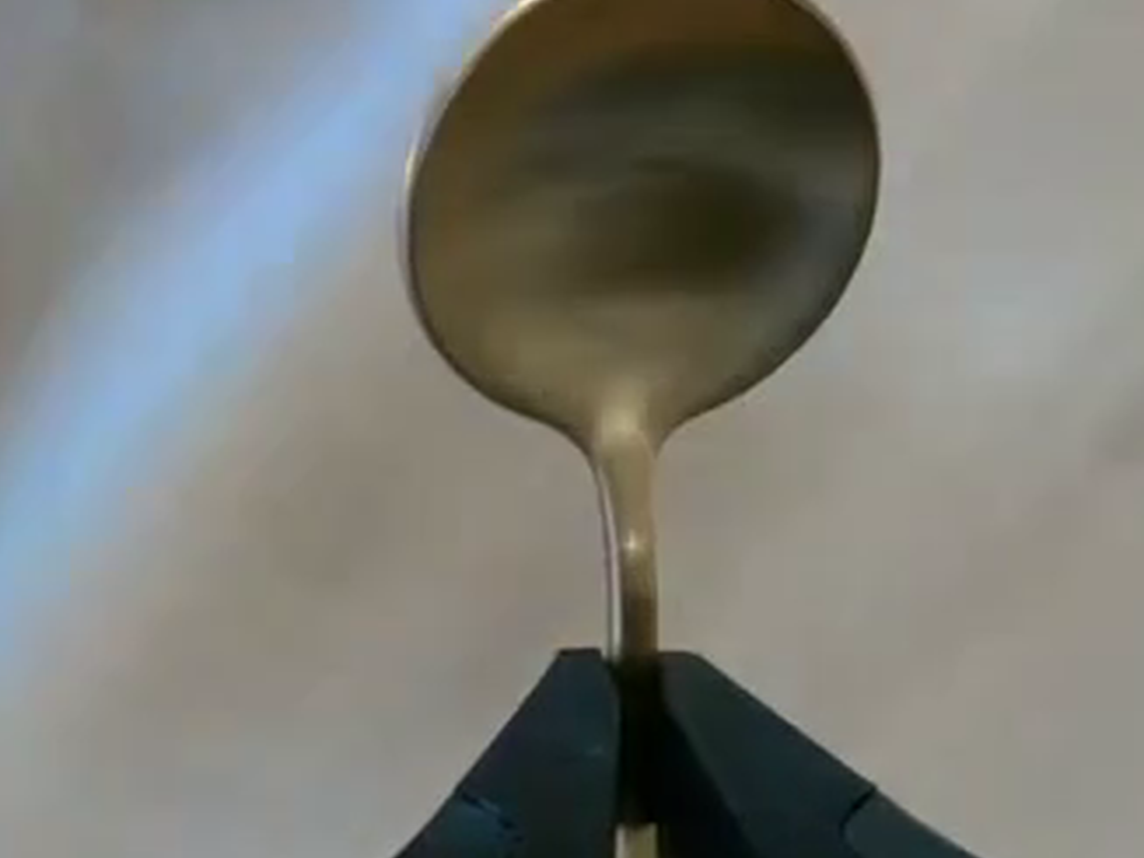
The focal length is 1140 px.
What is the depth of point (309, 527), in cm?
20.8
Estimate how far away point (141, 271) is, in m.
0.208
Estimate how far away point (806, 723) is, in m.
0.207
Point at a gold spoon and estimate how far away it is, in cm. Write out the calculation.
Location: (641, 204)
Endpoints: (411, 206), (765, 375)
Size in pixels = sqrt((765 - 411)^2 + (375 - 206)^2) = 392 px
Real size: about 3.5 cm
Depth = focal length * real size / size in pixels = 1140 * 3.5 / 392 = 10.2 cm
